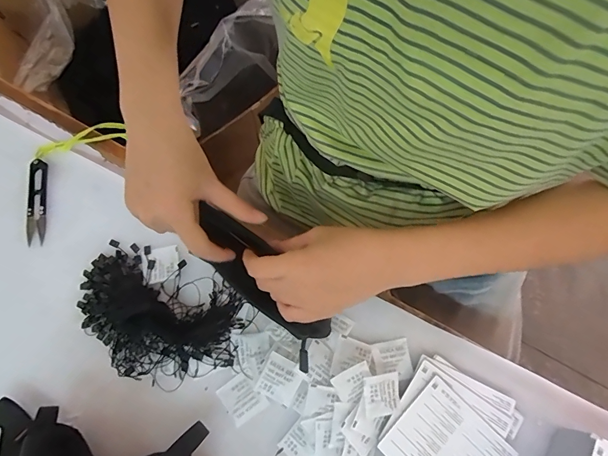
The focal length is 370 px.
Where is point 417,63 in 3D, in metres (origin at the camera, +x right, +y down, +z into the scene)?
(0.070, -0.101, 0.230)

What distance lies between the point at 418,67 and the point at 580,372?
1370 mm

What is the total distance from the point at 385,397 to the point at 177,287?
9.63 inches

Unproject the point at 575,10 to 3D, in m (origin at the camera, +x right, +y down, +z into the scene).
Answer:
(0.129, -0.103, 0.177)

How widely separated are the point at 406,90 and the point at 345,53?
0.156 ft

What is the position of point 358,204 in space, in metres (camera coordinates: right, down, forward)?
(0.056, -0.024, 0.384)

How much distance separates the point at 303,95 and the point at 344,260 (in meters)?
0.143

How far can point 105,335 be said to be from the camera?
399 millimetres

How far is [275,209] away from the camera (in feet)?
1.624

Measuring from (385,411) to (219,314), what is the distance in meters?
0.191

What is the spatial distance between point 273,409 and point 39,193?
36.5 cm

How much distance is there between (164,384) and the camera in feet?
1.267

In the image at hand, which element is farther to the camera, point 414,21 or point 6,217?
point 6,217

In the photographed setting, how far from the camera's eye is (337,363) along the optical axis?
0.380m

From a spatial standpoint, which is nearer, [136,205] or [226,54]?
[136,205]

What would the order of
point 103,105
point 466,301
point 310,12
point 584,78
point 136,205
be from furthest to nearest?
point 103,105 > point 466,301 > point 136,205 > point 310,12 > point 584,78

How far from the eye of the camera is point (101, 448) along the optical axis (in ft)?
1.199

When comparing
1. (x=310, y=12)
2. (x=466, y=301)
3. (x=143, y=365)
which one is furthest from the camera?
(x=466, y=301)

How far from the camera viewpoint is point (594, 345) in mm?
1240

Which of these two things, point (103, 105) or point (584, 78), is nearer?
point (584, 78)

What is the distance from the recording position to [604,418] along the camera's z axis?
39.2 cm

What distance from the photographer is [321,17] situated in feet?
0.772

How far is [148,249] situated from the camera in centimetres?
42.4
